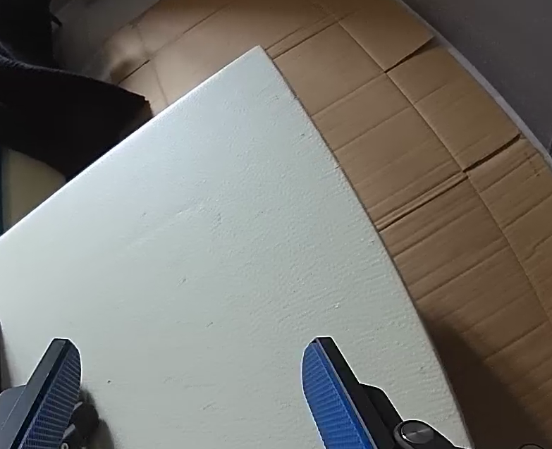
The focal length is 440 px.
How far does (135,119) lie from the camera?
38.16 inches

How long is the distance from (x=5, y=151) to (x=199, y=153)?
0.632 m

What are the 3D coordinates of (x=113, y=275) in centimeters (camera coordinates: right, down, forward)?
(-10.2, 3.3, 26.0)

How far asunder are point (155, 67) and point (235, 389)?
992mm

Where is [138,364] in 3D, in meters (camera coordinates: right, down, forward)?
(-0.077, 0.081, 0.231)

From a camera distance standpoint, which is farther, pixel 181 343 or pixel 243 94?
pixel 243 94

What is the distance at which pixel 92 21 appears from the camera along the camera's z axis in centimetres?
125.6

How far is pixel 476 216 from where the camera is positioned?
618mm

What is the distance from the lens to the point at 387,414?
0.285 ft

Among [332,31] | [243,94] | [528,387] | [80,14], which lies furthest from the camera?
[80,14]

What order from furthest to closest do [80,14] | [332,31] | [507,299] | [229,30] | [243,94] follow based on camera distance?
1. [80,14]
2. [229,30]
3. [332,31]
4. [507,299]
5. [243,94]

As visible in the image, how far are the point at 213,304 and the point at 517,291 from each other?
0.513 metres

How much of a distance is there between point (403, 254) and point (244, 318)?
1.561ft

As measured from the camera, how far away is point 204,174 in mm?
259

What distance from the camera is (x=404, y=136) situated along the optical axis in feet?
2.329

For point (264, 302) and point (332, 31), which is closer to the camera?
point (264, 302)

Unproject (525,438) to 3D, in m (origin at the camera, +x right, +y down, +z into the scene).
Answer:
(0.364, 0.283, 0.479)

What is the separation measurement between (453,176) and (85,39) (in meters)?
1.178

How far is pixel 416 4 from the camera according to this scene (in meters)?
0.754

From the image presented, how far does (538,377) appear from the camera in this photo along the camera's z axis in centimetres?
50.3

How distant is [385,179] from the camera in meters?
0.697

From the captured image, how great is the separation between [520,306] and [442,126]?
1.037ft

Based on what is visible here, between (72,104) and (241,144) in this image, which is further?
(72,104)
